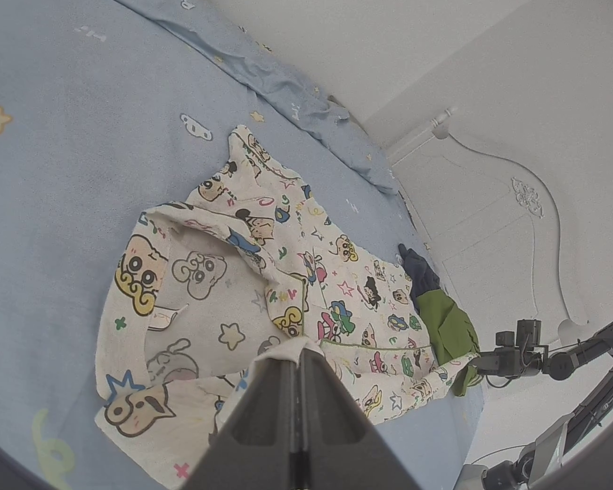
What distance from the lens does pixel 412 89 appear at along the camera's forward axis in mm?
1523

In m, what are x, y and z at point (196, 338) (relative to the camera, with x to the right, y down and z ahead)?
(-0.080, 0.071, 0.167)

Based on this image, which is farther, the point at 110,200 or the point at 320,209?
the point at 320,209

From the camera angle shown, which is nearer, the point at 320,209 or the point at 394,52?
the point at 320,209

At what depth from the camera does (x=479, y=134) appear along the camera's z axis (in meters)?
1.092

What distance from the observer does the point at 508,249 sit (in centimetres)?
90.1

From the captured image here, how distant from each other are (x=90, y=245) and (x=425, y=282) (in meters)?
0.687

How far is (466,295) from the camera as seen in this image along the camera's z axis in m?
0.989

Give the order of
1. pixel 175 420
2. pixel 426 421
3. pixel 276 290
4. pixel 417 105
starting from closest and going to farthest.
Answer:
pixel 175 420, pixel 276 290, pixel 426 421, pixel 417 105

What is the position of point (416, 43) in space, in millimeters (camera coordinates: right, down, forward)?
(780, -1368, 1277)

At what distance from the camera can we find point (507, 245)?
0.906 m

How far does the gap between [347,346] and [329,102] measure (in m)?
0.823

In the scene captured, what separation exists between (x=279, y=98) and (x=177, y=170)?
16.80 inches

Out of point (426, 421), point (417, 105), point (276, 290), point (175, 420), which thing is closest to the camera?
point (175, 420)

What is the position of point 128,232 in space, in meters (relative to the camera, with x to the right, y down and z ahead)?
(-0.138, -0.007, 0.163)

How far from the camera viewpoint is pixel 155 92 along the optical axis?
25.3 centimetres

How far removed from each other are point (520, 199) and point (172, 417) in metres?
1.347

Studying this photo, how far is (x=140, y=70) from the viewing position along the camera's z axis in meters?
0.246

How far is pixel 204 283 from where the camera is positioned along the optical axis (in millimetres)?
183

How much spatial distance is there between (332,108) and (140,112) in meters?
0.692

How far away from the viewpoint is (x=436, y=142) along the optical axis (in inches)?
49.86

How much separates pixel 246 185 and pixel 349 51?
1.611 meters

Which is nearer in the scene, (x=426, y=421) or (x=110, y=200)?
(x=110, y=200)
